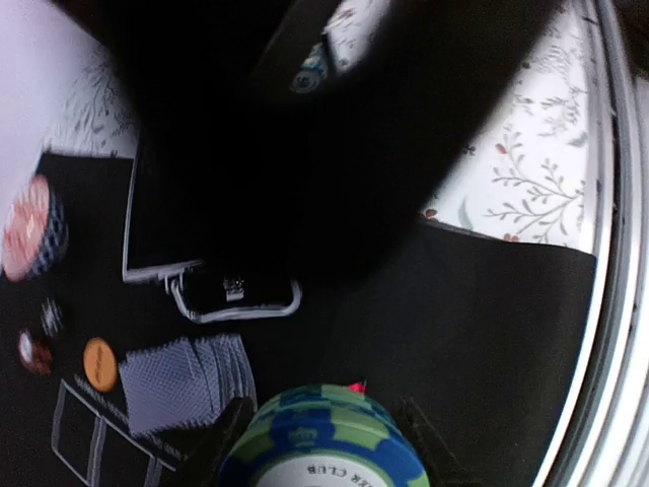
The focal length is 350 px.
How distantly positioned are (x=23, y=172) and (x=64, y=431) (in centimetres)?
40.1

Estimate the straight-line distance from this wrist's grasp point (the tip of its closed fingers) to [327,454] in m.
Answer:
0.039

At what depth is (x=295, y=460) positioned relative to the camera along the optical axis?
62 mm

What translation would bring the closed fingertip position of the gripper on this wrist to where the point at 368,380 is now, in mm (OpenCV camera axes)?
(32, 44, 126)

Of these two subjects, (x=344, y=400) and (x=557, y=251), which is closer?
(x=344, y=400)

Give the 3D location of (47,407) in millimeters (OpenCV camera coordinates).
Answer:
(-321, 196, 282)

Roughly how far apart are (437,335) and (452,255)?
0.056 m

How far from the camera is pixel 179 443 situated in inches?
9.34

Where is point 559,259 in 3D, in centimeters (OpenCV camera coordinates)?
(15.7, 1.3, 19.2)

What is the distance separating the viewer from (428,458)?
0.061m

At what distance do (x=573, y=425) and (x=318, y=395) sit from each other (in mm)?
225

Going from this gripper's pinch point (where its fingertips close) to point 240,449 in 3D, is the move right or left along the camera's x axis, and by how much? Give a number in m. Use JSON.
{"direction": "left", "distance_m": 0.017}

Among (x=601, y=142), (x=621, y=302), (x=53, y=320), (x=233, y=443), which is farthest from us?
(x=53, y=320)

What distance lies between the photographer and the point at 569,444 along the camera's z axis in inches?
6.76

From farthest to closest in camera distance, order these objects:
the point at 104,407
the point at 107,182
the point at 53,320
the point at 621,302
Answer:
1. the point at 107,182
2. the point at 53,320
3. the point at 104,407
4. the point at 621,302

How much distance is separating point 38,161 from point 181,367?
1.441 ft

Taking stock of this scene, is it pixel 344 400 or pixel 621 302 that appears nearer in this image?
pixel 344 400

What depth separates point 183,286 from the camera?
246mm

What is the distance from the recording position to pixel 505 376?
0.190 m

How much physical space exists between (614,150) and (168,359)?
403 millimetres

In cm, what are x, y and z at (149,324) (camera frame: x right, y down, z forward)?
(-15.2, 7.5, 27.4)

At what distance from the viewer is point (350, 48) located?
305 mm

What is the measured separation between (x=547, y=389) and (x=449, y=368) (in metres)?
0.068

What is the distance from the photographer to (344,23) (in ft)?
1.041

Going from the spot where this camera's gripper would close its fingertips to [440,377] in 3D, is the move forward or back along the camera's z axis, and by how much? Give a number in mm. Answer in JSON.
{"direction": "forward", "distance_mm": 114}

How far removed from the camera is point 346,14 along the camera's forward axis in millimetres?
322

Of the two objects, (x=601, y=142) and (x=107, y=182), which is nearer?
(x=601, y=142)
